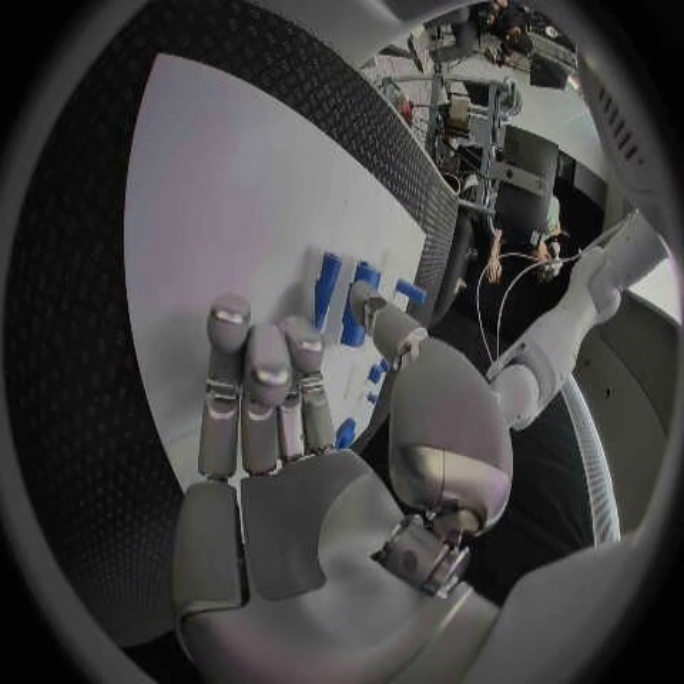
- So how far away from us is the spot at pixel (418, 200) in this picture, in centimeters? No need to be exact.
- 25 centimetres.
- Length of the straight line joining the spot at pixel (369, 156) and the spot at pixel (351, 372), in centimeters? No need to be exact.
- 21 centimetres.
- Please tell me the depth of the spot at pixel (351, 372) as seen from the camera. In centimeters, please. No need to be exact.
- 27 centimetres.
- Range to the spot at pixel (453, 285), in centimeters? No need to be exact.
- 132 centimetres.
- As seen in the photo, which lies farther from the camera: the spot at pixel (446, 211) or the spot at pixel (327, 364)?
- The spot at pixel (446, 211).
